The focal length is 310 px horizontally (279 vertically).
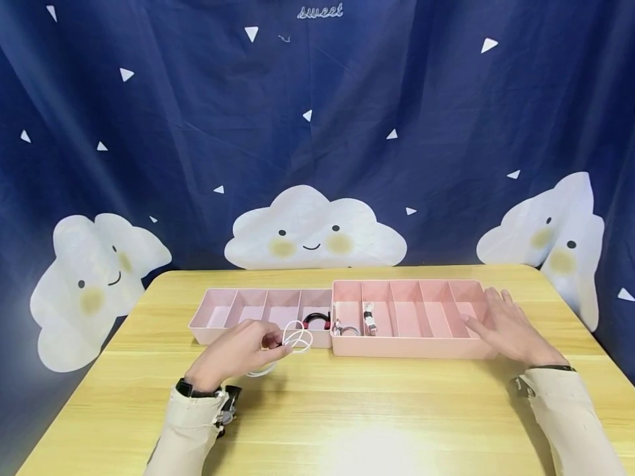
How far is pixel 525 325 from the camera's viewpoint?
0.525m

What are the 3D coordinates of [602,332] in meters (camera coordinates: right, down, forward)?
(0.523, 0.192, 0.574)

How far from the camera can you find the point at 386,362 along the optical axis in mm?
594

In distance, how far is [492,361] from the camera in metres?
0.581

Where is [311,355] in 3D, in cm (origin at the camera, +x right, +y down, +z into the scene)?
(-1.2, 25.7, 61.2)

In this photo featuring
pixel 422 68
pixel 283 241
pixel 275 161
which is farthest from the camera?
pixel 283 241

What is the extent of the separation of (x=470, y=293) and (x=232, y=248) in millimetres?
573

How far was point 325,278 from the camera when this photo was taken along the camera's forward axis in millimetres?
822

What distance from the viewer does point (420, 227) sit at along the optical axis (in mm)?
748

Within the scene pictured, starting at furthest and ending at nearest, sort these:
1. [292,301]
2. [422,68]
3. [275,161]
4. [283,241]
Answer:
[283,241] → [292,301] → [275,161] → [422,68]

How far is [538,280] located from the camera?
0.729m

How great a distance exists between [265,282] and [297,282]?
3.24 inches

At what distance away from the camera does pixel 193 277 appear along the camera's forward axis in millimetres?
857

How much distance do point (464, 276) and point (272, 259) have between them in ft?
1.600

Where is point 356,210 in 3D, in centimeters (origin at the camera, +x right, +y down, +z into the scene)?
(9.3, -7.3, 73.5)

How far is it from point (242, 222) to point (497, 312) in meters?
0.569

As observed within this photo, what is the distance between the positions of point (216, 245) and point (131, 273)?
0.727ft

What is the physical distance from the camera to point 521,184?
65.9cm

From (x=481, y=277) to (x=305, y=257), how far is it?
17.29 inches

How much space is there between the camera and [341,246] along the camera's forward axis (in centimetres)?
78.8

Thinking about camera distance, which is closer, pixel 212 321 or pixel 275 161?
pixel 275 161

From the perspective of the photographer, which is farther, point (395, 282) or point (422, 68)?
point (395, 282)
